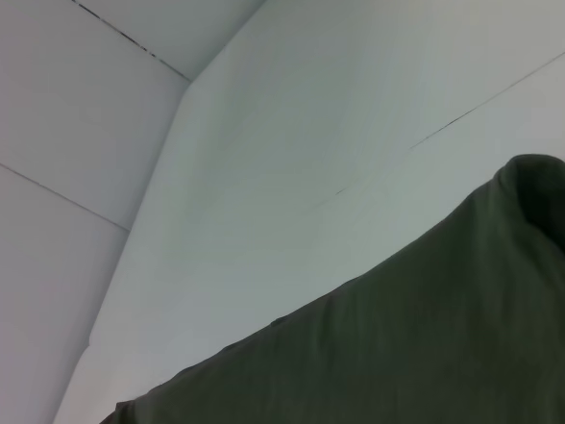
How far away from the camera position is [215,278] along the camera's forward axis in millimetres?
604

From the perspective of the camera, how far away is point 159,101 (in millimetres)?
1147

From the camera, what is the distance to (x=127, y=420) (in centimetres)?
58.0

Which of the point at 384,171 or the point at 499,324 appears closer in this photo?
the point at 499,324

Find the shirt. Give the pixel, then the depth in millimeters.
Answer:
[409, 359], 319 millimeters

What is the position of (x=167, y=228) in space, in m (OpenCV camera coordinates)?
(-0.166, 0.024, 0.844)

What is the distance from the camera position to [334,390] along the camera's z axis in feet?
1.17

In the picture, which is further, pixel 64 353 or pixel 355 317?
pixel 64 353

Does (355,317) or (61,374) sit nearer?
(355,317)

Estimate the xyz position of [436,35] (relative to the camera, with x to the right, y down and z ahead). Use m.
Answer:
(0.125, -0.144, 0.475)

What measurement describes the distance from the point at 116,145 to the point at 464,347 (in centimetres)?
88.5

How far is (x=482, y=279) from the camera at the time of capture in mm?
303

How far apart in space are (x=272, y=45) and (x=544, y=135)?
23.19 inches

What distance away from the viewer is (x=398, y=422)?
304 millimetres

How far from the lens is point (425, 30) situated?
1.633ft

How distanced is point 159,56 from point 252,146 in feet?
1.77

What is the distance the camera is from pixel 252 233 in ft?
1.92

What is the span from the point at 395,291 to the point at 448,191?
7.1cm
